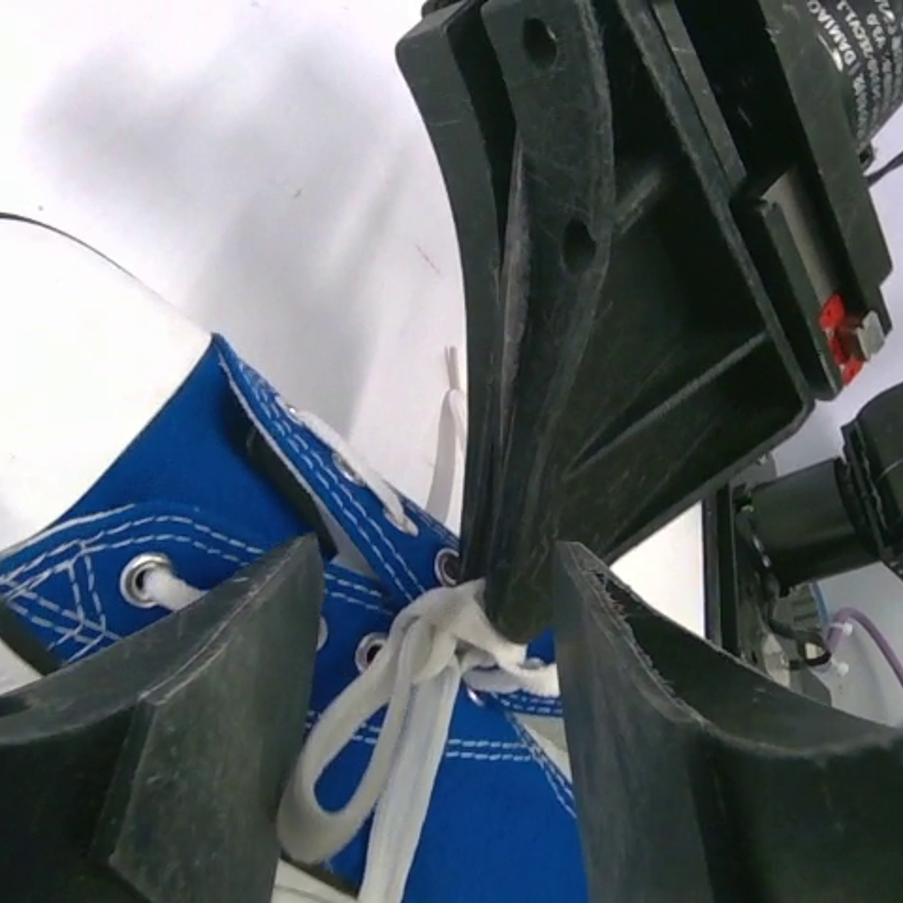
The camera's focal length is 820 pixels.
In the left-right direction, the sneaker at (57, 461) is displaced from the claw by 64 millimeters to the left.
